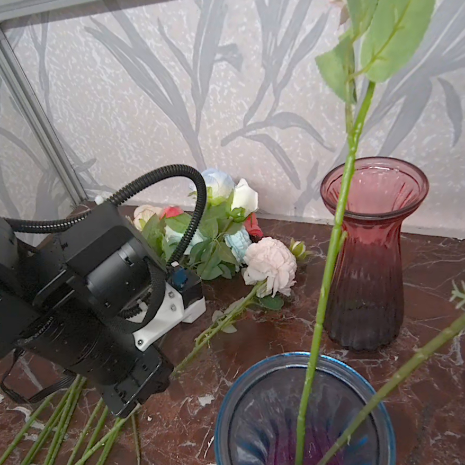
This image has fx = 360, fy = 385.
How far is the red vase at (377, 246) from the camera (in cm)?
40.5
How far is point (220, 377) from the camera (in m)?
0.50
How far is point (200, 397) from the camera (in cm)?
48.3
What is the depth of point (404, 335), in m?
0.48
